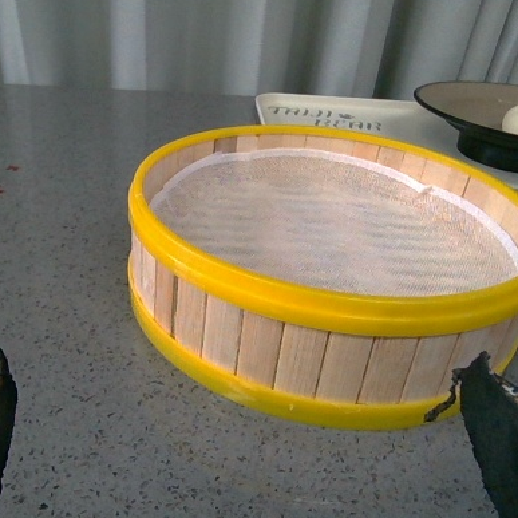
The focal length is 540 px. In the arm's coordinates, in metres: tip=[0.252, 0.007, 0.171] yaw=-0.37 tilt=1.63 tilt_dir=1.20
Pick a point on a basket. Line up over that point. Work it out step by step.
Basket: at (315, 354)
Where the gripper would land: below the image
Offset right in the image ≈ 0.046 m
Offset up in the image ≈ 0.098 m
Image right, in the arm's axes = (cos(yaw), sin(yaw)) = (cos(-0.37), sin(-0.37)) = (0.932, -0.362)
Image up, in the arm's axes = (-sin(yaw), cos(yaw)) = (0.362, 0.932)
Move = offset right × image right + offset up × image up = 0.046 × (0.932, -0.362) + 0.098 × (0.362, 0.932) = (0.078, 0.075) m
Target = tip + move = (0.252, 0.007) + (0.078, 0.075) = (0.330, 0.082) m
Length of the move = √(0.078² + 0.075²) = 0.108 m
Lined up already (within 0.02 m)? 0.108 ≥ 0.02, so no
